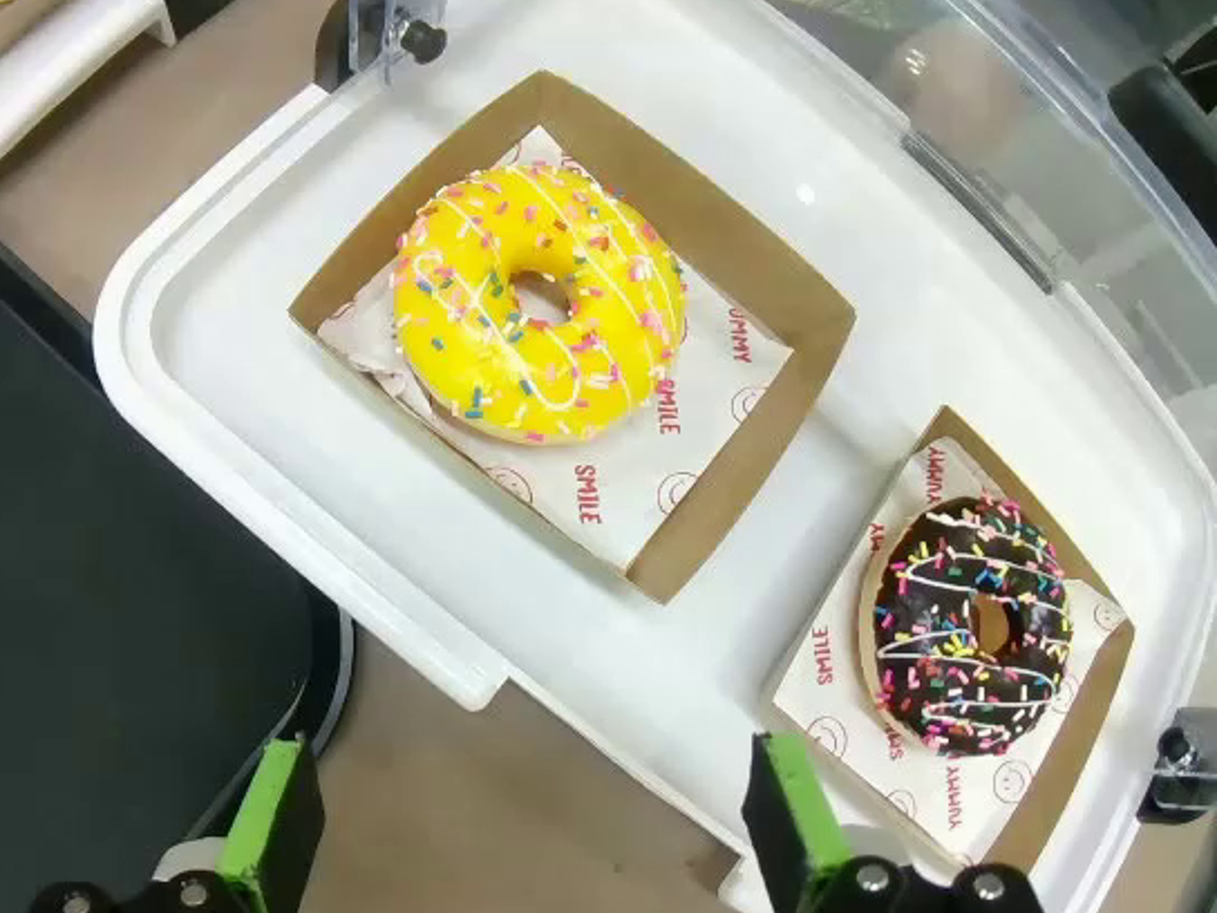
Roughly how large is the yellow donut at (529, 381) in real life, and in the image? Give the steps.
True size: about 9.1 cm
Edge pixels: (437, 195), (630, 409)
Apparent size = sqrt((630 - 437)^2 + (409 - 195)^2) = 288 px
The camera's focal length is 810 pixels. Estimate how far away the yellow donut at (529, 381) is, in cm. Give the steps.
Depth = focal length * true size / apparent size = 810 * 9.1 / 288 = 25.6 cm
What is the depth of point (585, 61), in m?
0.296
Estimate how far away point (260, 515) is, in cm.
23.5
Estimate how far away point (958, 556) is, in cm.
24.3
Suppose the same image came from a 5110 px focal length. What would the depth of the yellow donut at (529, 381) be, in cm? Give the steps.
Depth = focal length * true size / apparent size = 5110 * 9.1 / 288 = 161.5 cm
